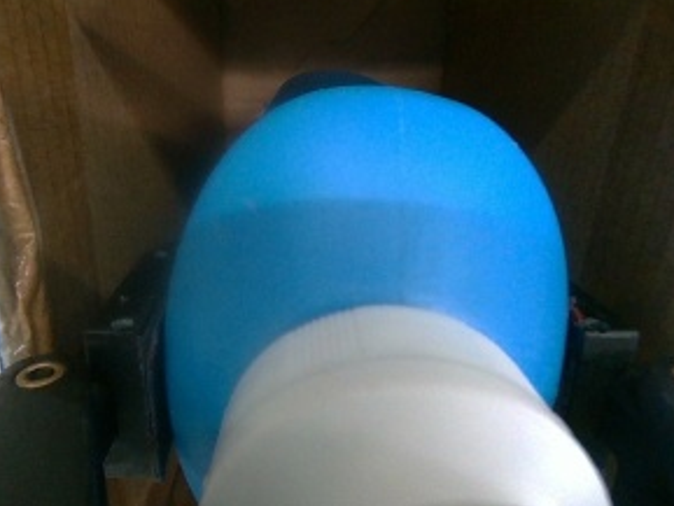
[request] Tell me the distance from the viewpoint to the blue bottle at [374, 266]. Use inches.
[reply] I'd say 2.6 in.
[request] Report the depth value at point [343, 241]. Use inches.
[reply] Point [343, 241] sits about 2.6 in away.
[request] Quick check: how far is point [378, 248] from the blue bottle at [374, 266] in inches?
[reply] Straight line: 0.1 in.
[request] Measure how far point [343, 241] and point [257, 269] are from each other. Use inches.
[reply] Straight line: 0.5 in.
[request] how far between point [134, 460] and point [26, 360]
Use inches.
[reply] Estimated: 0.8 in.
